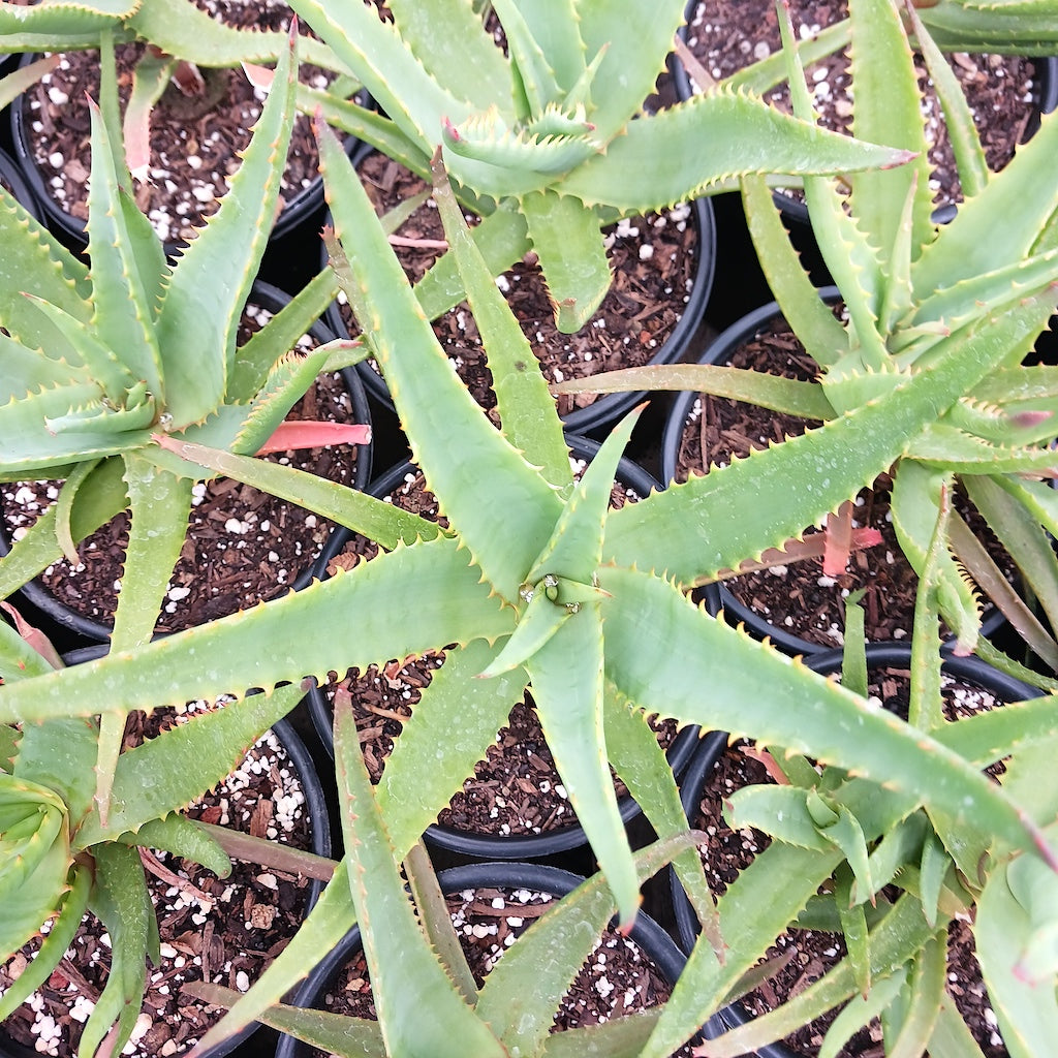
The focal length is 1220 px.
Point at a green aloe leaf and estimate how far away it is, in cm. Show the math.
Pixel: (438, 397)
Edges: (320, 136), (524, 578)
Apparent size = sqrt((524 - 320)^2 + (578 - 136)^2) = 487 px
Actual size ≈ 14.9 cm
Depth = focal length * actual size / apparent size = 1220 * 14.9 / 487 = 37.3 cm
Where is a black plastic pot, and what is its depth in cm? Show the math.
Pixel: (489, 840)
Edges: (511, 860), (568, 437)
Apparent size = sqrt((568 - 511)^2 + (860 - 437)^2) = 427 px
Actual size ≈ 18.6 cm
Depth = focal length * actual size / apparent size = 1220 * 18.6 / 427 = 53.1 cm
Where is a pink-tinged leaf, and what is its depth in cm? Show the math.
Pixel: (799, 552)
Edges: (704, 581), (879, 532)
Apparent size = sqrt((879 - 704)^2 + (581 - 532)^2) = 182 px
Actual size ≈ 7.8 cm
Depth = focal length * actual size / apparent size = 1220 * 7.8 / 182 = 52.3 cm
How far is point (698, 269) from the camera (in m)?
0.589
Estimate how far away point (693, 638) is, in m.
0.376
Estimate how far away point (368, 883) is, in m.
0.381
